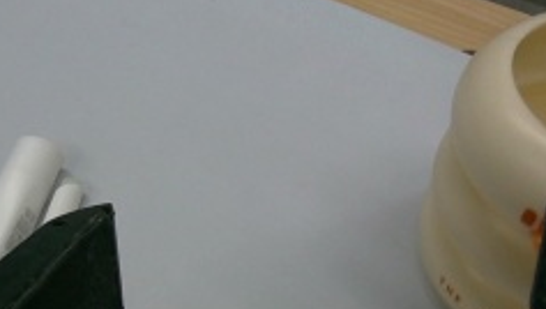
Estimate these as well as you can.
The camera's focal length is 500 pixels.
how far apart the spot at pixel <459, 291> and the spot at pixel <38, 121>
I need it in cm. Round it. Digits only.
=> 25
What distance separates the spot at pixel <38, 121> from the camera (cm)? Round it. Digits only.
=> 30
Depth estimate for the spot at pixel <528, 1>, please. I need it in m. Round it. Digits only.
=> 1.46
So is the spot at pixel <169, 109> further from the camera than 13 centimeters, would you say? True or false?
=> true
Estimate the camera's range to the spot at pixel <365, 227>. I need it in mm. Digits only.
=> 235
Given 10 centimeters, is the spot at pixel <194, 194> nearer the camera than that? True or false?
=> false
